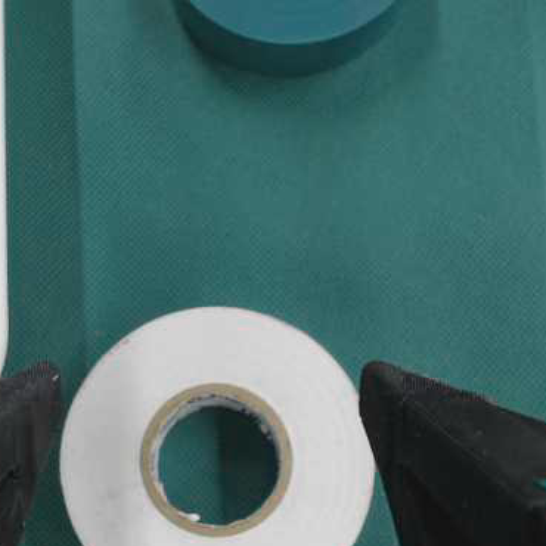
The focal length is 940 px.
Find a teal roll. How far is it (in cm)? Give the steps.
Position in the image: (276, 37)
Edges: (192, 37), (378, 37)
Apparent span = 378 − 192 = 186 px
Actual span ≈ 5.2 cm
Depth = focal length × actual span ÷ apparent span = 940 × 5.2 ÷ 186 = 26.3 cm
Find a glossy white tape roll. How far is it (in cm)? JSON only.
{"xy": [192, 360], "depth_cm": 23.0}
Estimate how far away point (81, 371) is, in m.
0.250
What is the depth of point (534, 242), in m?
0.253
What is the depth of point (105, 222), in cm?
25.9
